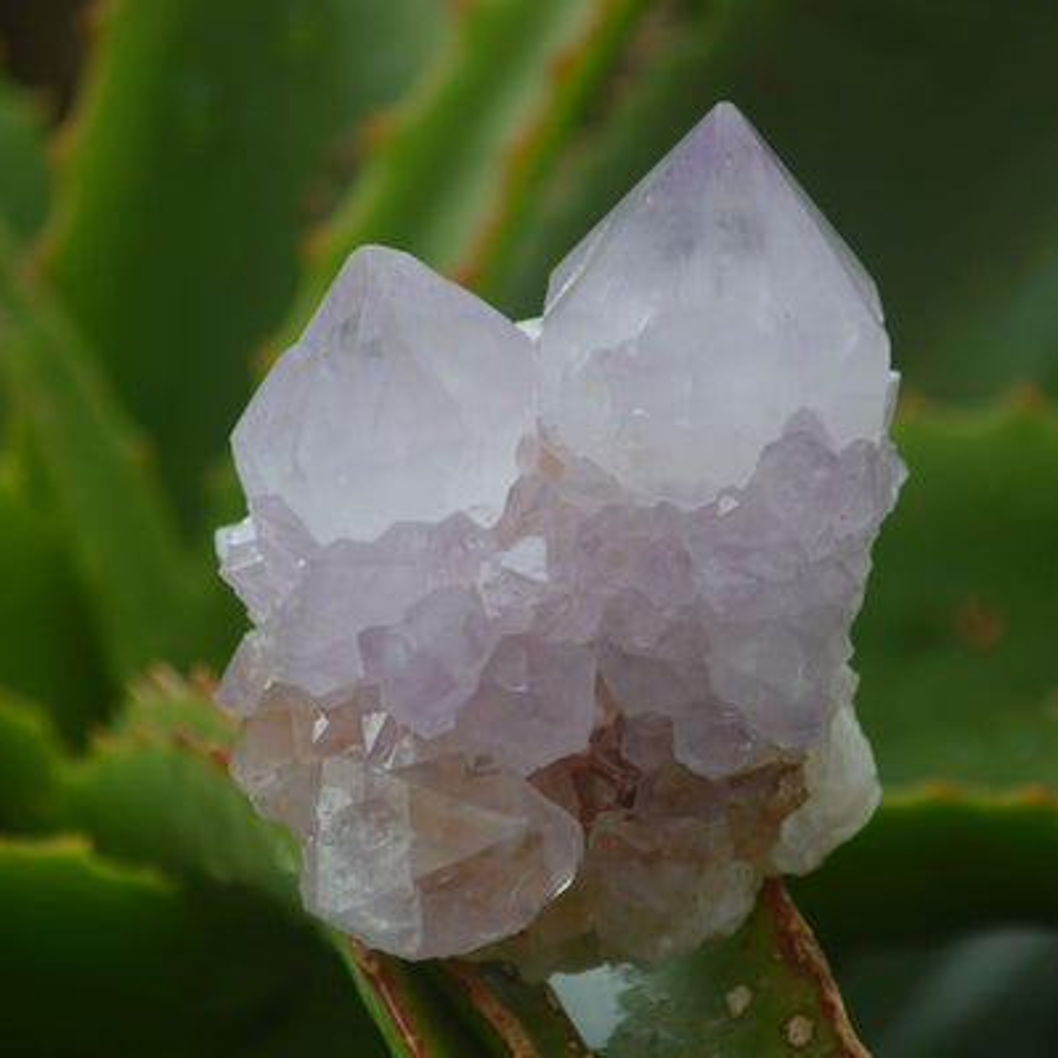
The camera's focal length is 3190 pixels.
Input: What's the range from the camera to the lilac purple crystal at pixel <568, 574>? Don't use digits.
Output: twenty-one centimetres
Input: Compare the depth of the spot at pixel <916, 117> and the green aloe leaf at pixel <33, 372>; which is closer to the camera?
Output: the green aloe leaf at pixel <33, 372>
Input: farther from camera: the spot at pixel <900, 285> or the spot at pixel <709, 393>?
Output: the spot at pixel <900, 285>
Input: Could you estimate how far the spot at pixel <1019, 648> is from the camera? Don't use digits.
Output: thirty-one centimetres
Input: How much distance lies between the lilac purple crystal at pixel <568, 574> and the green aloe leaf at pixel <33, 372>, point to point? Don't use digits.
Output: twelve centimetres
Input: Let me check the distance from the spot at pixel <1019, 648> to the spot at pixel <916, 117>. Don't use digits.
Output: eight centimetres
